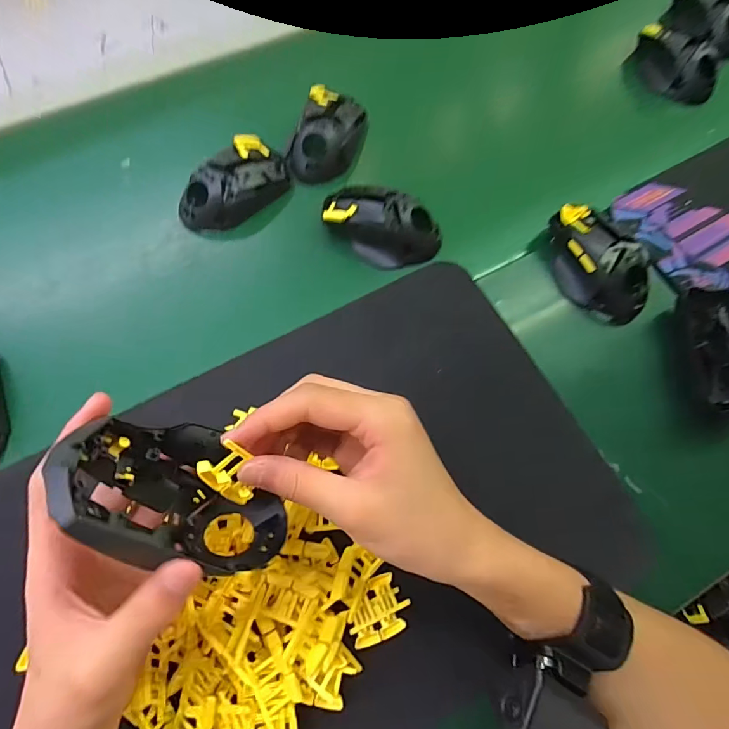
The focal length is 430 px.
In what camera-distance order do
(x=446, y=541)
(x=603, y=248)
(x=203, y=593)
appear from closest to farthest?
(x=446, y=541), (x=203, y=593), (x=603, y=248)

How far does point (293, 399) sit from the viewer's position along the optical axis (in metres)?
0.22

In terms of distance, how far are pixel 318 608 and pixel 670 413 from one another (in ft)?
1.11

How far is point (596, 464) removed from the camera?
1.129 feet

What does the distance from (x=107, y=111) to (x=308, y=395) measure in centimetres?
49.4

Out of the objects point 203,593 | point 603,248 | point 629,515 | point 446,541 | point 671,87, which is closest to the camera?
point 446,541

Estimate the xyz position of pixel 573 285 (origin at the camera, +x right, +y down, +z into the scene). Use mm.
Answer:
(188, -71, 392)

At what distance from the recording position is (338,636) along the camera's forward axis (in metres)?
0.27

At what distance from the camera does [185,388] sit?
361 millimetres

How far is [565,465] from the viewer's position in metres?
0.35

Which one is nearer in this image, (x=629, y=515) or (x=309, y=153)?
(x=629, y=515)

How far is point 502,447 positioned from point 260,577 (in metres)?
0.23

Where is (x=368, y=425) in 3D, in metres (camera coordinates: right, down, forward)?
(0.002, 0.031, 0.216)

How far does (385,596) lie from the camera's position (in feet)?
0.98

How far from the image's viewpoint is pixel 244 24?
2.268ft

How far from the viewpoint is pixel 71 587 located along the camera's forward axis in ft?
0.65

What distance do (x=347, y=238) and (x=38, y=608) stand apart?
0.35 meters

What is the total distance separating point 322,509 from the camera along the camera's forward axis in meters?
0.22

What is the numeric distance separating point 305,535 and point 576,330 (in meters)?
0.31

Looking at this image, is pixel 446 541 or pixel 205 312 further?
pixel 205 312

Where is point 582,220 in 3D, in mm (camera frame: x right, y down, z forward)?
(198, -131, 396)

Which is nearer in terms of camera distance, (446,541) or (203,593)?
(446,541)

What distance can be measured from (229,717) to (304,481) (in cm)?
16.6
